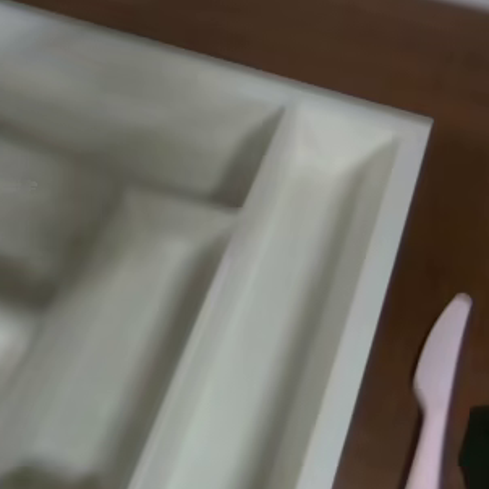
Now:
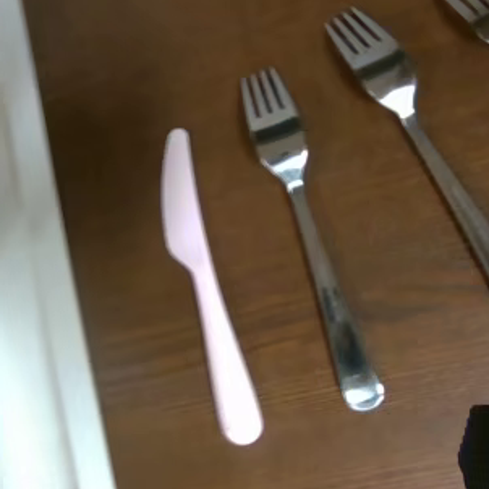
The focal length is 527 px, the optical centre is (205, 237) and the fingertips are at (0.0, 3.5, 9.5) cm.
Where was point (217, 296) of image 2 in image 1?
[438, 446]
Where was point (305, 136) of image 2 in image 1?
out of view
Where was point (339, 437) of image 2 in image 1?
out of view
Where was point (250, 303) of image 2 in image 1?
[461, 470]
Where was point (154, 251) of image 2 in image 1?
[400, 374]
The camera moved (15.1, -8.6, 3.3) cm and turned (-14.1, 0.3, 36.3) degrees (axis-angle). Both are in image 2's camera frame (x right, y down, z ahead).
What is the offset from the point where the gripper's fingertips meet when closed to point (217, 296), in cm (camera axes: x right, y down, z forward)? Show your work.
Same point in image 1: (438, 446)
Lens distortion: small
Corrected for the turn = (438, 446) rotated by (14.1, -0.3, -36.3) degrees = (465, 147)
Disparity in x = 465 − 217 = 248 px
Pixels from centre = 465 − 205 = 260 px
Depth = (focal length × move right − pixels from centre × move ahead) ÷ disparity = (527 × 15.1 − 260 × 3.3) ÷ 248 = (7957.7 − 858) ÷ 248 = 7099.7 ÷ 248 = 28.6 cm
Right of the camera = (x − centre x) × depth ÷ focal length = (217 − 205) × 28.6 ÷ 527 = 0.7 cm
Down from the camera = (y − centre y) × depth ÷ focal length = (296 − 237) × 28.6 ÷ 527 = 3.2 cm
Offset = (right, down, depth) − fingertips = (0.7, 3.2, 28.6) − (0.0, 3.5, 9.5) = (0.7, -0.3, 19.1) cm
Between the fingers? no
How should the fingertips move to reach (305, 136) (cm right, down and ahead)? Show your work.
Same point in image 1: out of view, so can't triangulate
Depth ≈ 28.6 cm
Right of the camera = (x − centre x) × depth ÷ focal length = (305 − 205) × 28.6 ÷ 527 = 5.4 cm
Down from the camera = (y − centre y) × depth ÷ focal length = (136 − 237) × 28.6 ÷ 527 = -5.5 cm
Offset = (right, down, depth) − fingertips = (5.4, -5.5, 28.6) − (0.0, 3.5, 9.5) = (5.4, -9.0, 19.1) cm
Between the fingers? no
